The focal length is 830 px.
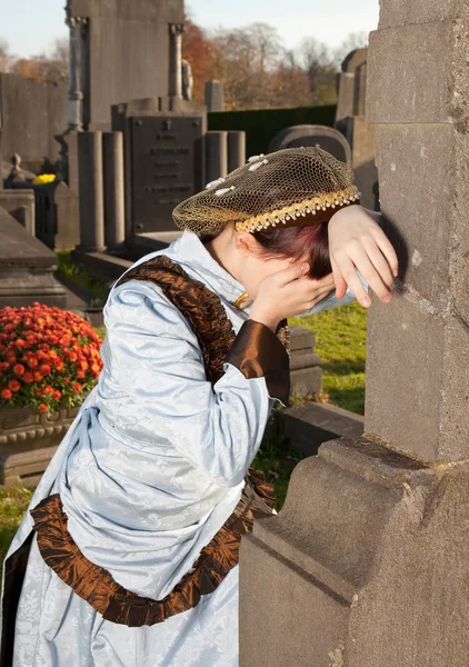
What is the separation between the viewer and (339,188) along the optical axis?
1.78m

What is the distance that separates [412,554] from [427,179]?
2.18ft

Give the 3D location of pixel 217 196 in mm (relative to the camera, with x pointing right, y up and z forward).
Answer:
(-38, 305, 1851)

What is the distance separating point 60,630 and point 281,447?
3.24m

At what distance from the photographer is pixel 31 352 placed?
4500 millimetres

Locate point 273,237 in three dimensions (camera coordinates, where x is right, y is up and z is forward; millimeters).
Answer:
(85, 208, 1799)

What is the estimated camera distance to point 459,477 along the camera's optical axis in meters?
1.51

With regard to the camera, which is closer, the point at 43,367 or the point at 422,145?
the point at 422,145

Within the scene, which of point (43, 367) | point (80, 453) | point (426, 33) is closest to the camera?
point (426, 33)

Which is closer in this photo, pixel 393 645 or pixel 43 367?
pixel 393 645

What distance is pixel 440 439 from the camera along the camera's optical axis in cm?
148

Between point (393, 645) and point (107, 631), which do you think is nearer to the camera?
point (393, 645)

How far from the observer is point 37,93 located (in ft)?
71.8

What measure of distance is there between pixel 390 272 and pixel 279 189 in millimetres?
398

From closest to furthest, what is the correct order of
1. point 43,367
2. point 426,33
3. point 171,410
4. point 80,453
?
point 426,33 < point 171,410 < point 80,453 < point 43,367

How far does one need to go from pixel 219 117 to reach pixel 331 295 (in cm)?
2449

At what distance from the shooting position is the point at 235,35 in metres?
59.7

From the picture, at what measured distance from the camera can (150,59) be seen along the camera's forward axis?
16.3 meters

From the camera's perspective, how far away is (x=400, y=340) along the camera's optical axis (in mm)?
1536

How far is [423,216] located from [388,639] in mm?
764

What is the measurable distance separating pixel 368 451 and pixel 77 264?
9.88 metres

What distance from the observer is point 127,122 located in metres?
10.9

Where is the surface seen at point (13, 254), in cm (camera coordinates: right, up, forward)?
(-202, 73, 761)
